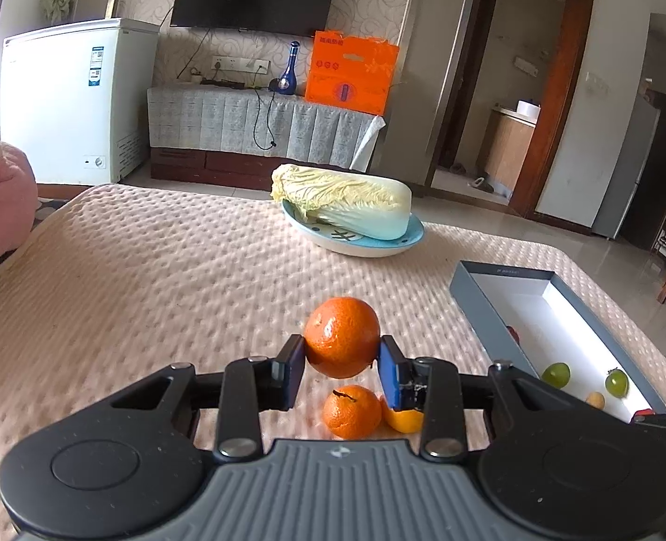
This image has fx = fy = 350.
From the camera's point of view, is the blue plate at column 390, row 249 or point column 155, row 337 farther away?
The blue plate at column 390, row 249
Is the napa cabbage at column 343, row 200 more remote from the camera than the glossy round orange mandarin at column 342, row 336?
Yes
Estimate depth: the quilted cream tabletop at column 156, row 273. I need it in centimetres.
Roughly 33.1 cm
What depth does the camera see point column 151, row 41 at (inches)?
Roughly 56.2 in
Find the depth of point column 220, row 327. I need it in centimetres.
Roughly 29.3 cm
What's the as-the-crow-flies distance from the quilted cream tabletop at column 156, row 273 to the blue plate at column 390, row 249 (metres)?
Roughly 0.272 m
